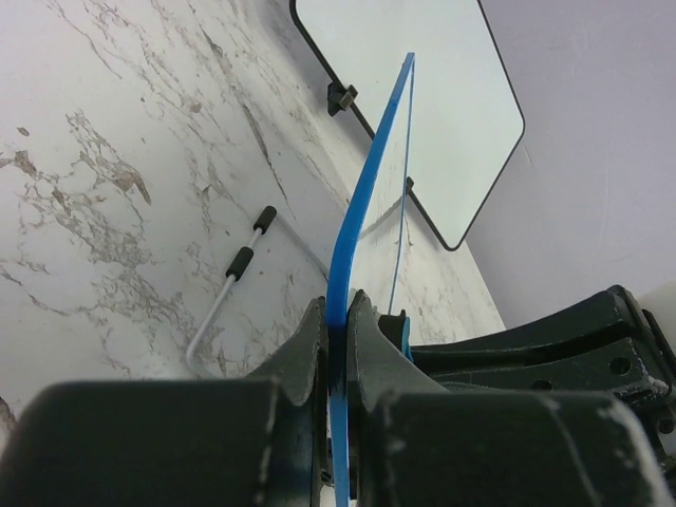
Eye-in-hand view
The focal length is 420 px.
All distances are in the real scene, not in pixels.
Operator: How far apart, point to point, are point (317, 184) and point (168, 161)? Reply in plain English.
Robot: Approximately 17.5 centimetres.
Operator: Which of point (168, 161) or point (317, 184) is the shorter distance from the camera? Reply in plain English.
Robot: Closer: point (168, 161)
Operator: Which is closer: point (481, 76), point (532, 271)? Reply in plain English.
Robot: point (481, 76)
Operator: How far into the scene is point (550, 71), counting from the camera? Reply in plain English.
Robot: The camera is 72.8 centimetres from point (550, 71).
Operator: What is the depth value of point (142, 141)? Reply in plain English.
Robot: Around 26.0 centimetres.
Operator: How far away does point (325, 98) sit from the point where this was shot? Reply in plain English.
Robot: 51.9 centimetres.
